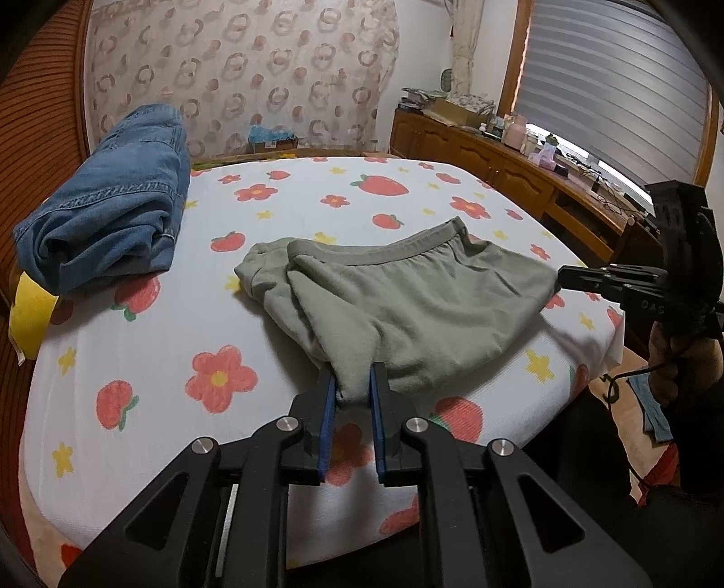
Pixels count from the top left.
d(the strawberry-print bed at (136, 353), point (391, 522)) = 17.9 centimeters.
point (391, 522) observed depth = 10.3 centimeters.
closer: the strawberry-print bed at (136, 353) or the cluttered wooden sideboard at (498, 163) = The strawberry-print bed.
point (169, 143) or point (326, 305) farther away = Point (169, 143).
